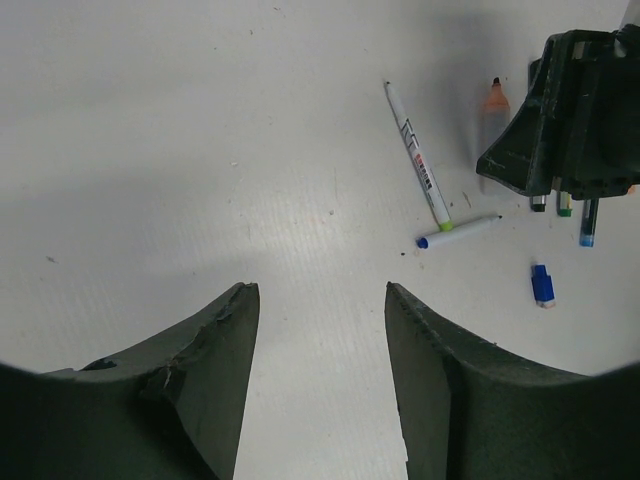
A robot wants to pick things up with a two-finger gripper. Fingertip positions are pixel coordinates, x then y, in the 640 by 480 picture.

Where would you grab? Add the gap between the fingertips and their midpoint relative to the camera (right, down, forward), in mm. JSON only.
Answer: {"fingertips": [[526, 290], [553, 281]], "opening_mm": 34, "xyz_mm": [207, 40, 367]}

